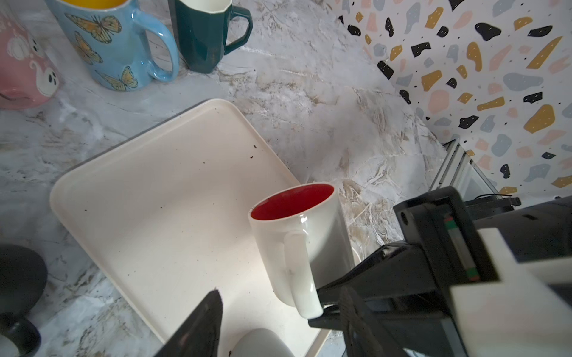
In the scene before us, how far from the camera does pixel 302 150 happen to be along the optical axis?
39.0cm

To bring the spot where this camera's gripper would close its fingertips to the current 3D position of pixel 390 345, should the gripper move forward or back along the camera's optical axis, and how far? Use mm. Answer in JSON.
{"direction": "back", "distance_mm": 33}

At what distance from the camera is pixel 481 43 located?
18.65 inches

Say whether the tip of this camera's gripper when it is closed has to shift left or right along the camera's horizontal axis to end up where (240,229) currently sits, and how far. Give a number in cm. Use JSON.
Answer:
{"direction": "left", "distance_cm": 6.3}

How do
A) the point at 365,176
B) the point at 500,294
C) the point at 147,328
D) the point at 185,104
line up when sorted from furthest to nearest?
the point at 365,176 > the point at 185,104 > the point at 147,328 > the point at 500,294

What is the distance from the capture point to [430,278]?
0.105 metres

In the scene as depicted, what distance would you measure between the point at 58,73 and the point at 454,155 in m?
0.863

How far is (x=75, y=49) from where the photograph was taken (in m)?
0.245

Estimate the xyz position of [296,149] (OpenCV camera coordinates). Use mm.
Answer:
(27, -69, 386)

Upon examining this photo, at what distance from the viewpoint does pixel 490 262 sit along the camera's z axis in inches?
3.95

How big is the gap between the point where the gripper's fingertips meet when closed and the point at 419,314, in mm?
77

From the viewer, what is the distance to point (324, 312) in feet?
0.440

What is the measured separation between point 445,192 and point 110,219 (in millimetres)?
337

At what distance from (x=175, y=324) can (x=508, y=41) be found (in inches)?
31.83

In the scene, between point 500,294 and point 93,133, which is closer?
point 500,294

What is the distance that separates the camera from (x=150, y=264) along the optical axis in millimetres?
252

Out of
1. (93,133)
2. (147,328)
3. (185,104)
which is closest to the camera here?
(147,328)

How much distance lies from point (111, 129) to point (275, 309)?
334 mm

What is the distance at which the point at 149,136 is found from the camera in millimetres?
288

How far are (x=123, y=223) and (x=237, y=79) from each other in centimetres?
29.3

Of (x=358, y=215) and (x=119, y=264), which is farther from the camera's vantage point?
(x=358, y=215)

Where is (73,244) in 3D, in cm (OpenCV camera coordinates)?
(-24.5, 6.2, 23.4)

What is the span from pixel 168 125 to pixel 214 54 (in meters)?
0.132

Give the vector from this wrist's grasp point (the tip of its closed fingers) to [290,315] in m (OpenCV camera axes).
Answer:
(0.013, 0.124, 0.201)

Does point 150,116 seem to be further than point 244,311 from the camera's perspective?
Yes

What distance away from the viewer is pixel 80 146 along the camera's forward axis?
10.41 inches

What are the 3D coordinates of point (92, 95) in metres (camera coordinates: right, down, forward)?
(-0.271, -0.124, 0.287)
